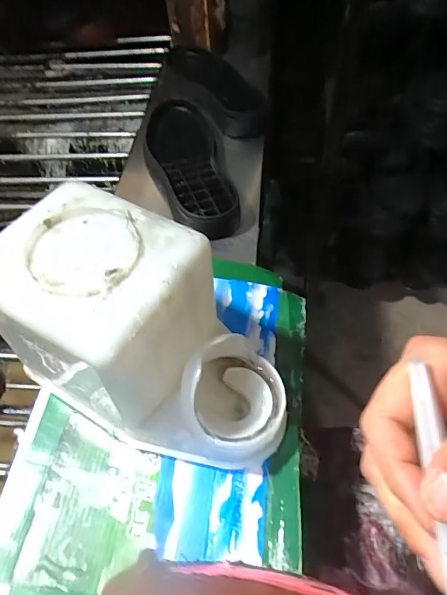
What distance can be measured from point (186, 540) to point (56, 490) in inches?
4.71

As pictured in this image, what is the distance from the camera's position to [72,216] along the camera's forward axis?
33.3cm

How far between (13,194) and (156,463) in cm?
59.2

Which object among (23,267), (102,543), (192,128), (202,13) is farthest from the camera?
(202,13)

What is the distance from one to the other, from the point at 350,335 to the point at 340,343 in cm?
5.1

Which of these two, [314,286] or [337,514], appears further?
[314,286]

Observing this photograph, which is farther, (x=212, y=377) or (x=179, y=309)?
(x=212, y=377)

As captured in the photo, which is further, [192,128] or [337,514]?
[192,128]

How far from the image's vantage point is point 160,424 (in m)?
0.354

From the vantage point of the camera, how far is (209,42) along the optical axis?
0.825 m

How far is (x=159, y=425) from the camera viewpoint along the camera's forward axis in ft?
1.162

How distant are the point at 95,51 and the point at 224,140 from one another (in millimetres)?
577

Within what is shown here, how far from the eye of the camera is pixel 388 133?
88.8 centimetres

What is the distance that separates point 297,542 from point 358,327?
1.010m

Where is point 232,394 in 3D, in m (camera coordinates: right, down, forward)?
(0.008, 0.091, 0.397)

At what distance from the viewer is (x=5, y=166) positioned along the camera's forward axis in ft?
2.566

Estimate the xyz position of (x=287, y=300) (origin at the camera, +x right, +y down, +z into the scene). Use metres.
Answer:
(0.074, 0.003, 0.487)

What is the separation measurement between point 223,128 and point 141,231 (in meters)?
0.469

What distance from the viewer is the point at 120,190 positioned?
3.399 feet

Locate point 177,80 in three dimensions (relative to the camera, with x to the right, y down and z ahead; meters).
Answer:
(-0.083, -0.389, 0.757)

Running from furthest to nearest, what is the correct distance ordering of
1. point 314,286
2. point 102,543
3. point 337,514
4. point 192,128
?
point 314,286
point 192,128
point 337,514
point 102,543

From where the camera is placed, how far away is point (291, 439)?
1.234 ft

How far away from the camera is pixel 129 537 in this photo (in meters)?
0.345
